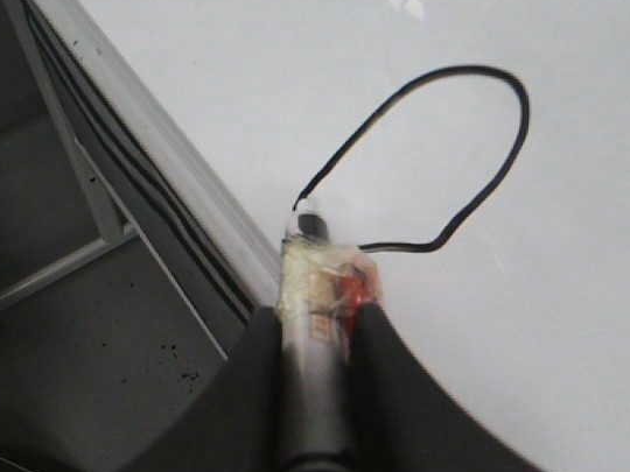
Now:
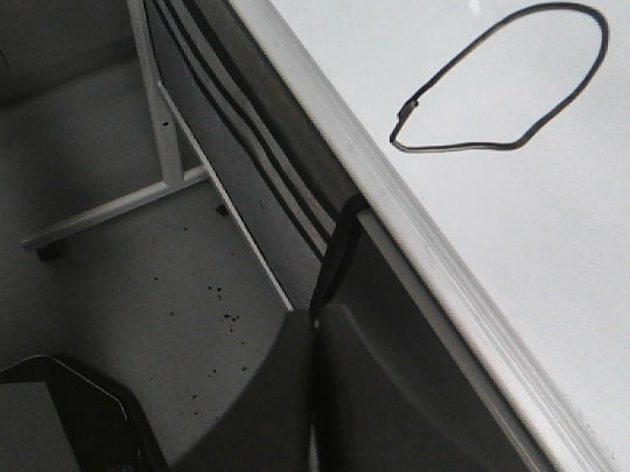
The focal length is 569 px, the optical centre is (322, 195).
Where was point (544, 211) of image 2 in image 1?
[479, 329]
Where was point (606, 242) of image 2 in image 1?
[560, 371]
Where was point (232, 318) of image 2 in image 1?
[191, 377]
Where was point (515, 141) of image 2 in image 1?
[431, 241]
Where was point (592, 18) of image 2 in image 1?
[508, 85]
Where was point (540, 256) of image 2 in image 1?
[482, 388]
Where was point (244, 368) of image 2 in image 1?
hidden
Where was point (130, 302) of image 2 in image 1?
[76, 374]
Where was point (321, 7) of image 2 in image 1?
[194, 81]
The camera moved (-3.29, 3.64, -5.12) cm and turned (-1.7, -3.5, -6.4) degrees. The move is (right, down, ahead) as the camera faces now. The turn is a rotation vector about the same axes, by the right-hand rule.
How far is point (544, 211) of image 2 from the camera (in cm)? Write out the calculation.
Match in image 1: (479, 329)
Lens distortion: small
Without the rotation = (479, 329) rotated by (1.7, 3.5, 6.4) degrees = (500, 332)
Shift in y = 332 - 211 = 121 px
Pixels from centre = 332 - 195 = 137 px
Depth = (focal length * move down - pixels from centre * move ahead) / shift = (569 * 3.64 - 137 * (-5.12)) / 121 = (2071.16 - (-701.44)) / 121 = 2772.6 / 121 = 22.9 cm
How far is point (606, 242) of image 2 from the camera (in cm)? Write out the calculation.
Match in image 1: (560, 371)
Lens distortion: small
Without the rotation = (560, 371) rotated by (1.7, 3.5, 6.4) degrees = (579, 385)
Shift in y = 385 - 242 = 143 px
Pixels from centre = 385 - 195 = 190 px
Depth = (focal length * move down - pixels from centre * move ahead) / shift = (569 * 3.64 - 190 * (-5.12)) / 143 = (2071.16 - (-972.8)) / 143 = 3043.96 / 143 = 21.3 cm
